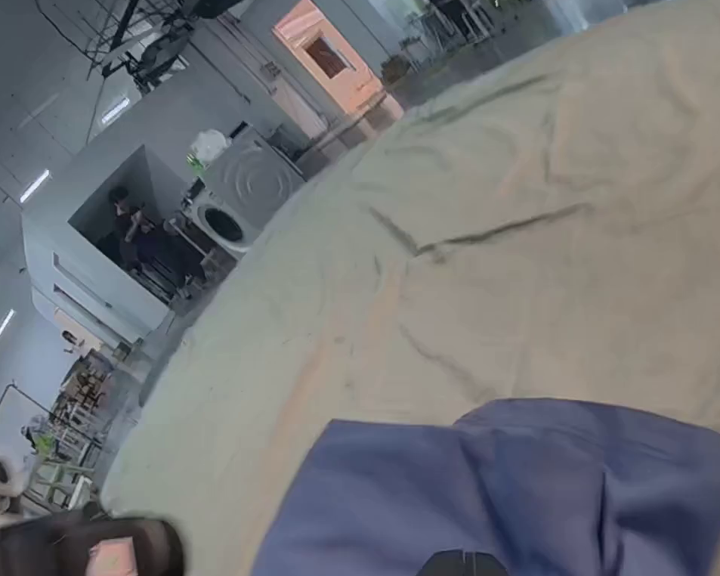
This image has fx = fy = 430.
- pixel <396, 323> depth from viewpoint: 0.37 m
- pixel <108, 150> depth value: 6.40 m
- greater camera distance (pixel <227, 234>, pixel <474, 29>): Pixel <474, 29>
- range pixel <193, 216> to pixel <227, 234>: 0.31 m
